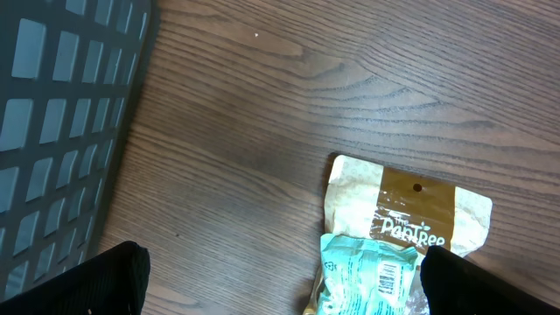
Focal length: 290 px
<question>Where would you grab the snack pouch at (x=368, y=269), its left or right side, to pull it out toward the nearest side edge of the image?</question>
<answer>right</answer>
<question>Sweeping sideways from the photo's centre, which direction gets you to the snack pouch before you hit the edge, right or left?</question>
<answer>right</answer>
